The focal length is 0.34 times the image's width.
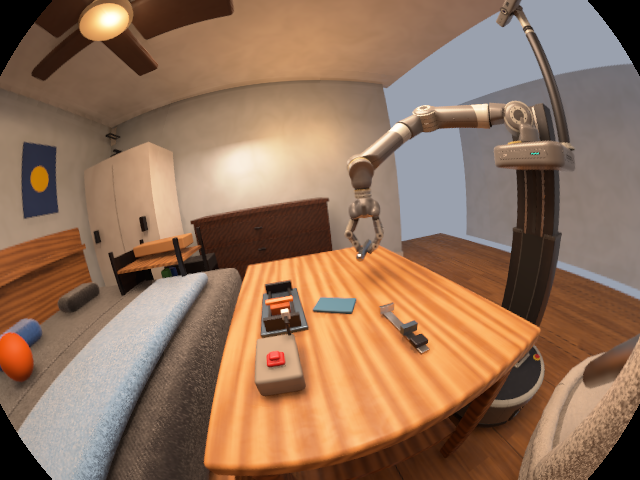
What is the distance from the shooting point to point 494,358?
29.5 centimetres

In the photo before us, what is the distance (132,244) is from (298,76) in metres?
2.81

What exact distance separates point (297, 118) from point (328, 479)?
10.322ft

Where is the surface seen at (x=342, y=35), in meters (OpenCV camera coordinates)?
(0.219, -1.988, 1.430)

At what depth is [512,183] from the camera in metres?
2.49

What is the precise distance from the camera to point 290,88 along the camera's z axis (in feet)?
7.71

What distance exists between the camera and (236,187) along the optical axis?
8.146 feet

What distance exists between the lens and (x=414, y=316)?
20.41 inches

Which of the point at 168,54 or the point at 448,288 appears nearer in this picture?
the point at 448,288

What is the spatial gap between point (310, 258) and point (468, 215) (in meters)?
4.03

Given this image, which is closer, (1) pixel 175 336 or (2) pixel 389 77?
(1) pixel 175 336

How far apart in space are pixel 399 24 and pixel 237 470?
269.5cm

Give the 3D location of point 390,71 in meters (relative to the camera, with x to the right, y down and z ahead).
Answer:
(0.942, -2.251, 2.173)

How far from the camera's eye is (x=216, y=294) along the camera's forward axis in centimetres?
104.8

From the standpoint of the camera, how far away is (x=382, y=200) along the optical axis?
2929mm

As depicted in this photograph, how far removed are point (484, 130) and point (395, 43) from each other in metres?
2.48

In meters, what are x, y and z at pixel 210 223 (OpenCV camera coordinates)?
(-1.119, -0.169, 2.017)

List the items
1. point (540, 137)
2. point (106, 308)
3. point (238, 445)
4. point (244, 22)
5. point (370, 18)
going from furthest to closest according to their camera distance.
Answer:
1. point (370, 18)
2. point (244, 22)
3. point (106, 308)
4. point (540, 137)
5. point (238, 445)

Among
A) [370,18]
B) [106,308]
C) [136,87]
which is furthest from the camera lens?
[136,87]

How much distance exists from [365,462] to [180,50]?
296.0 cm

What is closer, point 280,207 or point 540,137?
point 540,137

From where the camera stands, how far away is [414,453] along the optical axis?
44.1cm

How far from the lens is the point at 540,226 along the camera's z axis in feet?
1.78
